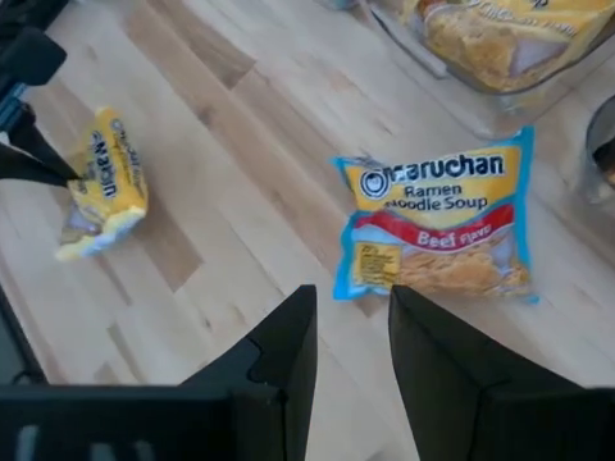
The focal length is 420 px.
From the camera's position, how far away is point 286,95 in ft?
1.312

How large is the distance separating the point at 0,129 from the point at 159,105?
0.530 ft

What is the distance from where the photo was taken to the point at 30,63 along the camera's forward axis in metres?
0.325

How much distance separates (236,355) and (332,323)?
285mm

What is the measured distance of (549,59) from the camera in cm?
27.1

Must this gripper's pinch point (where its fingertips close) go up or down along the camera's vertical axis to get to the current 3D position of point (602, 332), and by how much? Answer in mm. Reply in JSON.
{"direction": "down", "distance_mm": 49}

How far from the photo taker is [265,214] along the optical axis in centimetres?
38.7

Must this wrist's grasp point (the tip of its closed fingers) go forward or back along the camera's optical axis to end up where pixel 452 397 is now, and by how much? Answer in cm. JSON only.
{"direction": "back", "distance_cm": 4.3}

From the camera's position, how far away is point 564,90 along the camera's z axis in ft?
1.006

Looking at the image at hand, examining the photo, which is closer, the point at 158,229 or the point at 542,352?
the point at 542,352

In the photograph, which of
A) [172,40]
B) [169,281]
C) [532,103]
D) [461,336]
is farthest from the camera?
[172,40]

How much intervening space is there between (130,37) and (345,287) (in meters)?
0.399

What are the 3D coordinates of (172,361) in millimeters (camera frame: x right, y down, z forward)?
(-129, 126, 398)

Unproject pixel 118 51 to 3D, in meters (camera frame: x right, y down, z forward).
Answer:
(-0.223, -0.211, 0.493)

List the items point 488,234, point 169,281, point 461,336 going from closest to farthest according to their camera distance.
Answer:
point 461,336
point 488,234
point 169,281

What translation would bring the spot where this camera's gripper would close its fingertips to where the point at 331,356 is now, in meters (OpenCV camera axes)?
(0.007, 0.085, 0.232)

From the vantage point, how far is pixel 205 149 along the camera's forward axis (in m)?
0.424

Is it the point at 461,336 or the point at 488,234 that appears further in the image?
the point at 488,234

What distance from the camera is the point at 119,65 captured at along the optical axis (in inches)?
19.22

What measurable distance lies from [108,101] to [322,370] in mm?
388

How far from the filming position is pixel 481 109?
32.8cm

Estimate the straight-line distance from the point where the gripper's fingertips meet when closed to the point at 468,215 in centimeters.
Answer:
18.7

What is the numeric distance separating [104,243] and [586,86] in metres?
0.436

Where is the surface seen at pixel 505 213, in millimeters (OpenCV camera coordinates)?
(133, -12, 275)

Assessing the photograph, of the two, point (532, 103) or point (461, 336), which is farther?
point (532, 103)

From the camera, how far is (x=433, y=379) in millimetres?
73

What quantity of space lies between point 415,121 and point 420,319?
0.970 feet
